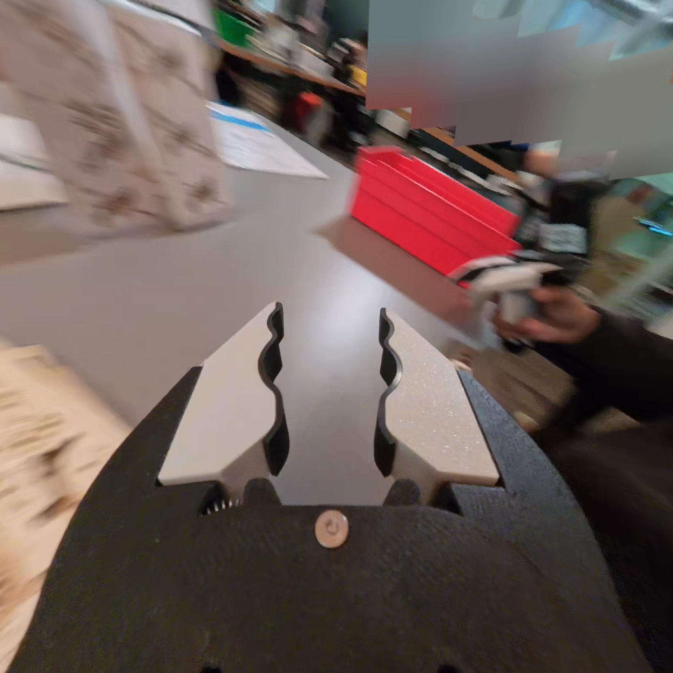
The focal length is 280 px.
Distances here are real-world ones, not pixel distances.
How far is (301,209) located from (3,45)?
330mm

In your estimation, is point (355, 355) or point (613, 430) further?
point (613, 430)

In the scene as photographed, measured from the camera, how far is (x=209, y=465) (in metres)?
0.064

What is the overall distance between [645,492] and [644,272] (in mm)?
4543

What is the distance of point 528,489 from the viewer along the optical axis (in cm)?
6.0

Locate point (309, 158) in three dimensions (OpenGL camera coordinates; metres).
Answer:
(-0.063, 0.420, -0.665)

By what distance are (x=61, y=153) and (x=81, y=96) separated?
0.144 feet

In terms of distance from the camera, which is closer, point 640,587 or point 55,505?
point 55,505

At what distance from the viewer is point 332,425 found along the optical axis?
0.732ft

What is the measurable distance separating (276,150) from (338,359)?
0.565 m

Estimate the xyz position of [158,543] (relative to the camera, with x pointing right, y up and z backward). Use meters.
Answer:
(-0.032, -0.037, -0.051)

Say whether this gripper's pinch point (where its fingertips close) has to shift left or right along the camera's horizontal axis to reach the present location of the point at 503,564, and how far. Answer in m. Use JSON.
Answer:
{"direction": "right", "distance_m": 0.027}

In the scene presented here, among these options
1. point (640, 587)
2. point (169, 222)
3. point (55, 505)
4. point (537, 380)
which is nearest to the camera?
point (55, 505)

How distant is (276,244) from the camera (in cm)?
36.7

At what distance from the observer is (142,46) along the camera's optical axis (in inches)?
9.35

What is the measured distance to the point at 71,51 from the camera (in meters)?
0.198

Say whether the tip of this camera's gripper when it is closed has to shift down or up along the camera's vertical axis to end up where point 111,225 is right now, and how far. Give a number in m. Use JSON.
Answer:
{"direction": "up", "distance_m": 0.087}

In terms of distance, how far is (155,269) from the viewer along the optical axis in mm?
264

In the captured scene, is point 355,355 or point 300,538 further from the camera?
point 355,355

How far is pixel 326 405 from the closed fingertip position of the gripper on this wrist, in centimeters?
10.8

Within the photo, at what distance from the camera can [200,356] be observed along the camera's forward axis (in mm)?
221

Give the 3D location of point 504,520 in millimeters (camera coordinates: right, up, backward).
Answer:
(33, -36, -55)

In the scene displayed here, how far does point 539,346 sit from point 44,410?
0.506m

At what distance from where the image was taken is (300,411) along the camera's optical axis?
22.1cm

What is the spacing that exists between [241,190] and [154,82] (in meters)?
0.180

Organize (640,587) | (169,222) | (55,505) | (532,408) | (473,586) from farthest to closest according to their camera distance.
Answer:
(532,408)
(169,222)
(640,587)
(55,505)
(473,586)

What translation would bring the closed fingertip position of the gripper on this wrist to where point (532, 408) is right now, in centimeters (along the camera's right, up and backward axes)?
(109.5, -41.5, -142.4)
